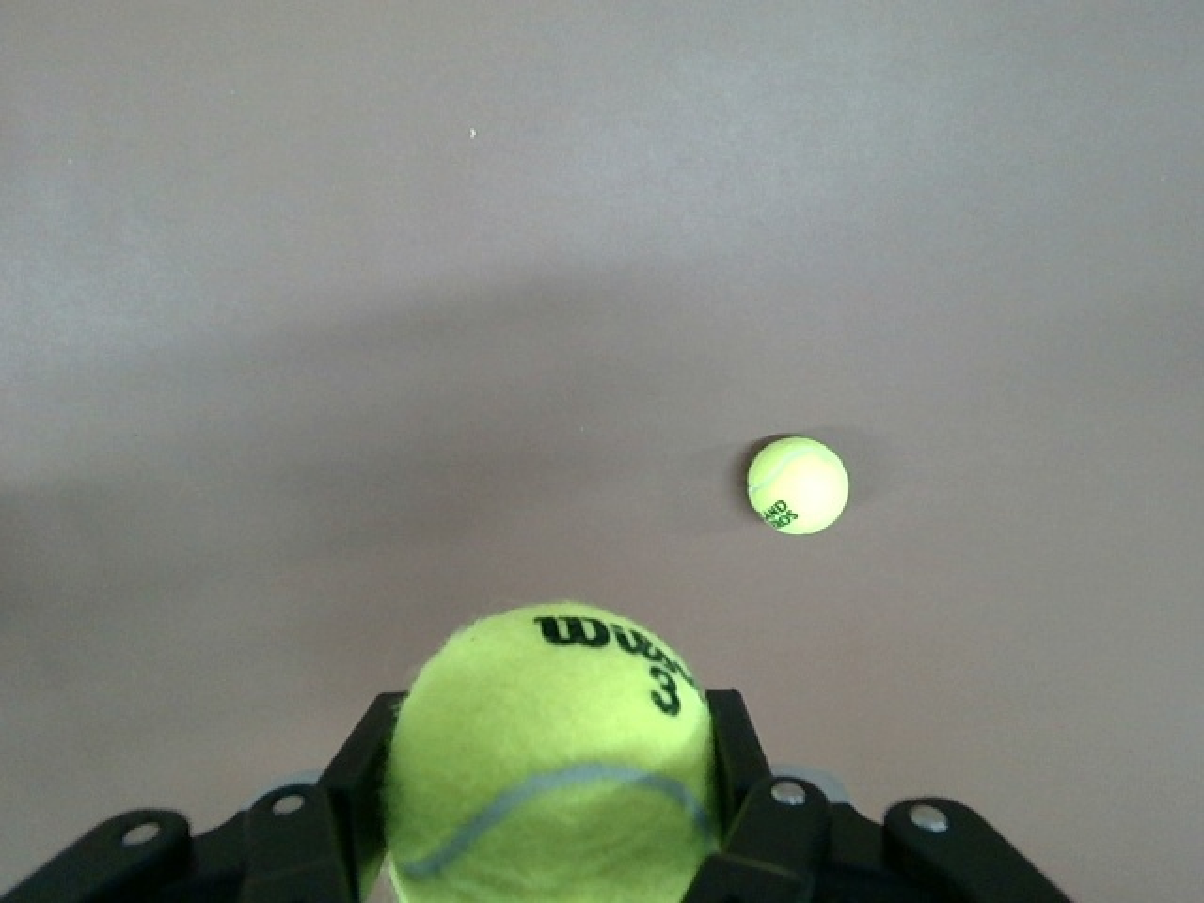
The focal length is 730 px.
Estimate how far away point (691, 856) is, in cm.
11.8
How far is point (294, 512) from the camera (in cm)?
54.2
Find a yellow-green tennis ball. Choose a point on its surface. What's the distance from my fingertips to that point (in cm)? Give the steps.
Where the fingertips would meet: pixel (558, 719), depth ≈ 16.4 cm
Yellow-green tennis ball: pixel (550, 772), depth ≈ 11.0 cm
Forward = object depth - fingertip depth = 11.0 - 16.4 = -5.4 cm
Right of the fingertips ≈ 0.2 cm
Down from the fingertips ≈ -1.1 cm
Total distance = √(forward² + right² + down²) = √((-5.4)² + 0.2² + (-1.1)²) = 5.5 cm
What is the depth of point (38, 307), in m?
0.50
